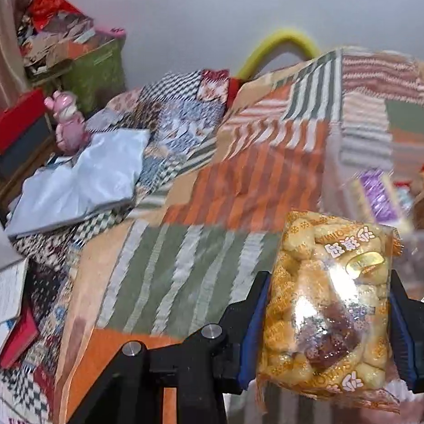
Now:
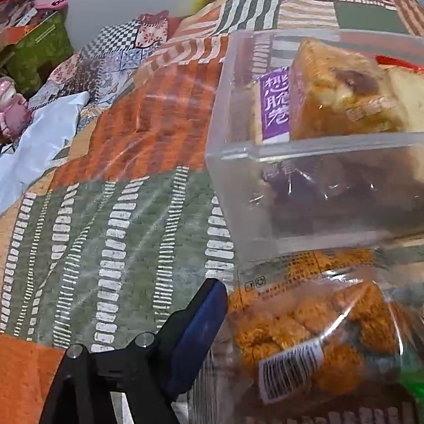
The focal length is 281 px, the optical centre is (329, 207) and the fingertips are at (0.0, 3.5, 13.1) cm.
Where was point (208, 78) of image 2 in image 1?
[293, 159]
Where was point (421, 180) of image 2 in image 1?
out of view
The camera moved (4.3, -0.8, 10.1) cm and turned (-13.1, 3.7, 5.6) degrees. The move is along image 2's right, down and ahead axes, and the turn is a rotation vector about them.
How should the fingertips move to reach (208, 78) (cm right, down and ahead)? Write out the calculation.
Match in image 1: (293, 159)
Lens distortion: too large to triangulate
Estimated depth ≈ 24.2 cm
Right of the camera ≈ -12.2 cm
Down from the camera ≈ -13.0 cm
From the fingertips = (right, down, depth) − fingertips = (-12.2, -13.0, 24.2) − (0.0, 3.5, 13.1) = (-12.2, -16.5, 11.1) cm
Between the fingers? no
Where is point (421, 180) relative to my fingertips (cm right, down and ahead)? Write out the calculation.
Match in image 1: out of view, so can't triangulate
Estimated depth ≈ 11.7 cm
Right of the camera ≈ 4.0 cm
Down from the camera ≈ -1.2 cm
From the fingertips = (right, down, depth) − fingertips = (4.0, -1.2, 11.7) − (0.0, 3.5, 13.1) = (4.0, -4.7, -1.4) cm
Between the fingers? no
